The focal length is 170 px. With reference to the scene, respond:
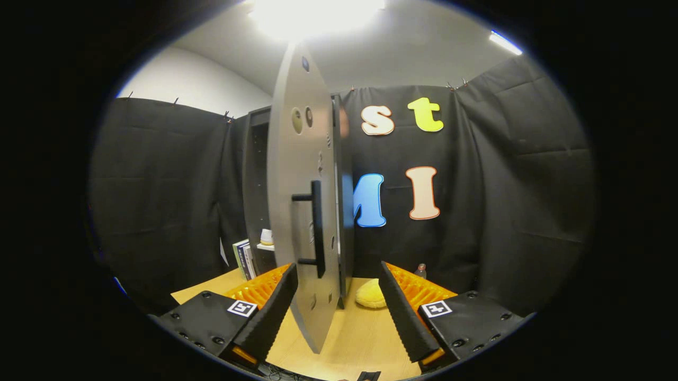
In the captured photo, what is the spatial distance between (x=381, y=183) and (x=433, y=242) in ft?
1.400

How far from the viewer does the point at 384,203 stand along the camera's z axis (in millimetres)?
807

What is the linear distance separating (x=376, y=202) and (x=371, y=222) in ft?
0.358

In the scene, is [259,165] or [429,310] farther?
[259,165]

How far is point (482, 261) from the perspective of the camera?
0.577m

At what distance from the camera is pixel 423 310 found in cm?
6.7

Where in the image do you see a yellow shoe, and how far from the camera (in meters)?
[371, 294], 0.580 meters

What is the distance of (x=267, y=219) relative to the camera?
702 mm

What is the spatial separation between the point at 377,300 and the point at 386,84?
4.191 ft

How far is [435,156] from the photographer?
2.445 ft

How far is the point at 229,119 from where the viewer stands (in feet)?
3.477

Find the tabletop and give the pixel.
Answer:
[360, 338]

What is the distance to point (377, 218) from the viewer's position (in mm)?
800

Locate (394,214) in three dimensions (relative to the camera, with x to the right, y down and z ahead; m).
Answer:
(0.244, 0.091, 0.798)

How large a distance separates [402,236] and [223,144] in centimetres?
140.6

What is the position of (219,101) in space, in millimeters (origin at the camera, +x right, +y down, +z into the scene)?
(-1096, -975, 994)

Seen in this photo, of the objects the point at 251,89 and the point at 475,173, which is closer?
the point at 475,173

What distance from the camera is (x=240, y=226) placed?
103.0 cm

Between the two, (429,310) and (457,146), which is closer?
(429,310)

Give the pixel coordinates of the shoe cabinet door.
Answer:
(302, 201)
